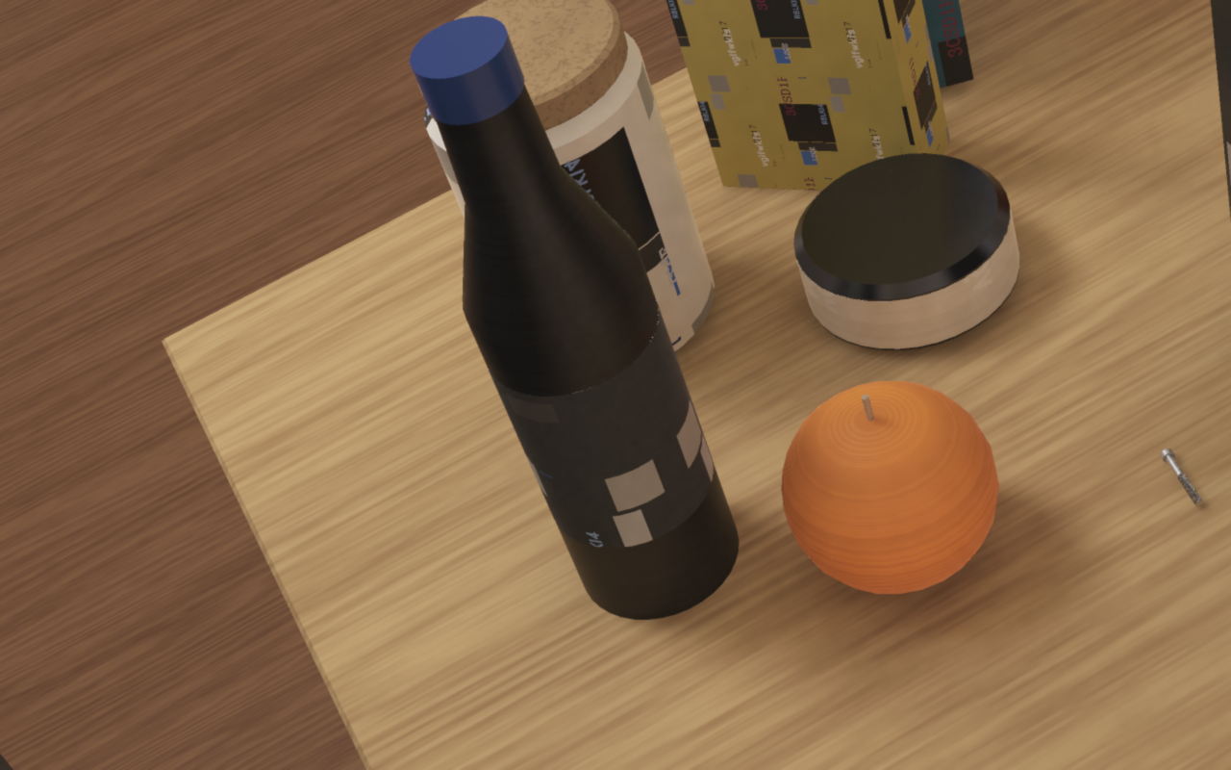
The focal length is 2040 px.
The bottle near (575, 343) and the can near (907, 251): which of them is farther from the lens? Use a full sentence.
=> Of the pair the bottle near (575, 343) and the can near (907, 251), the one farther out is the can.
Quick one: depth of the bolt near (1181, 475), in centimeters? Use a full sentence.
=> From the viewpoint of this photo, the bolt near (1181, 475) is 70.4 centimetres away.
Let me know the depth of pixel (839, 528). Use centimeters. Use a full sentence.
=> From the viewpoint of this photo, pixel (839, 528) is 66.9 centimetres away.
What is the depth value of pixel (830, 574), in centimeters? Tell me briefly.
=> The z-distance from the camera to pixel (830, 574) is 69.0 centimetres.
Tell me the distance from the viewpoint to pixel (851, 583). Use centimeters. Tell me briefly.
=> Pixel (851, 583) appears at a camera distance of 68.6 centimetres.
